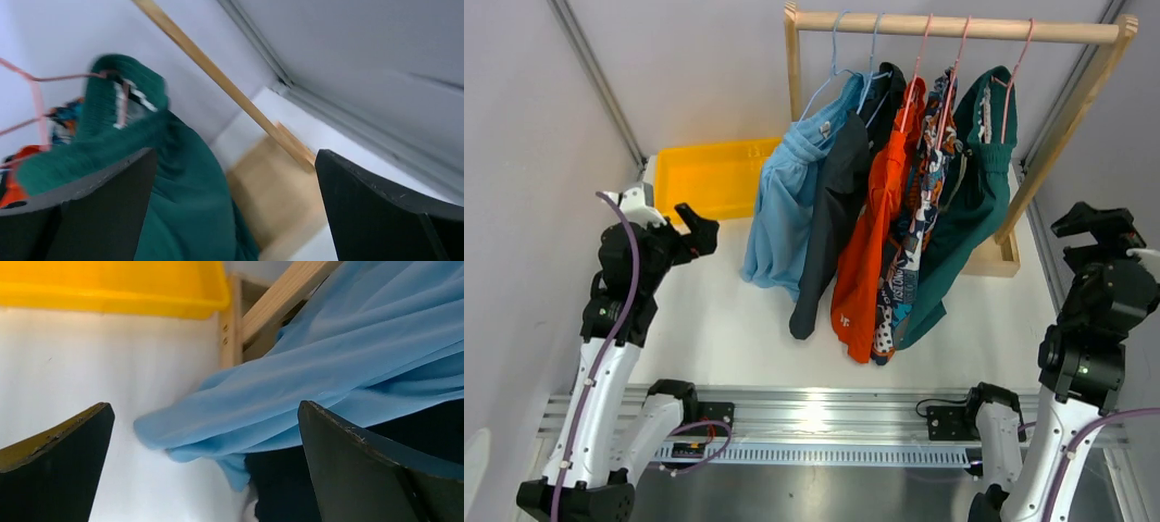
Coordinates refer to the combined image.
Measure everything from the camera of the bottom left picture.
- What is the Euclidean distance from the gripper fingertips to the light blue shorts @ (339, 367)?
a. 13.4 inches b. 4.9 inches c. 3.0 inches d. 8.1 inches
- b.
